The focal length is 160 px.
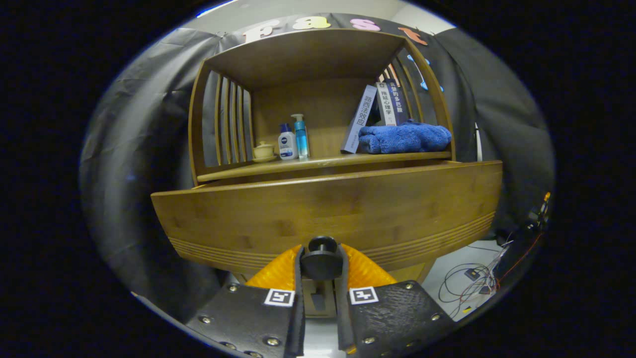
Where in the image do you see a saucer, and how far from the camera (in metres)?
(264,159), 0.507 metres

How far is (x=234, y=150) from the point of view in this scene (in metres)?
0.456

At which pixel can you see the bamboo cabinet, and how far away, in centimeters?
(320,65), 40.2 centimeters

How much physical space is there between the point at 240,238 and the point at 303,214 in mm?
87

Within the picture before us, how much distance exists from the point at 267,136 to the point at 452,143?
1.973 ft

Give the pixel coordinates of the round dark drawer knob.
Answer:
(321,258)

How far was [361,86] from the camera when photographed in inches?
20.85

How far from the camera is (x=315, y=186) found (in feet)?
0.501

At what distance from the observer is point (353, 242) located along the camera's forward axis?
0.163 meters

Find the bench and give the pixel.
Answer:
(318, 163)

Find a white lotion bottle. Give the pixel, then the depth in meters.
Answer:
(287, 142), 0.500 meters

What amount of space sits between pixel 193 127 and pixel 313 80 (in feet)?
1.666

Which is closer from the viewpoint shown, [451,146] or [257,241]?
[257,241]

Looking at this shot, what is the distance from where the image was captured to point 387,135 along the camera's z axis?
9.75 inches

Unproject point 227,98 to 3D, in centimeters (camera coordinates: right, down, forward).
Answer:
(-28.7, -30.3, 36.5)

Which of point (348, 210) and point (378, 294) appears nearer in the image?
point (378, 294)

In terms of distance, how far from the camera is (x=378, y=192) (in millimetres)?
152

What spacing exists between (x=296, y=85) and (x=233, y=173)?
514 mm

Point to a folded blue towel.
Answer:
(404, 137)

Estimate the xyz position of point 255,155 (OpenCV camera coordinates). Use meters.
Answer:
(-0.228, -0.118, 0.512)

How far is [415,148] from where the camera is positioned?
0.245 metres

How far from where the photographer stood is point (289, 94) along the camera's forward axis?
54.4cm

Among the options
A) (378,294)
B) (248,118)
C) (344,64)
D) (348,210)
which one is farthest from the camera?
(248,118)
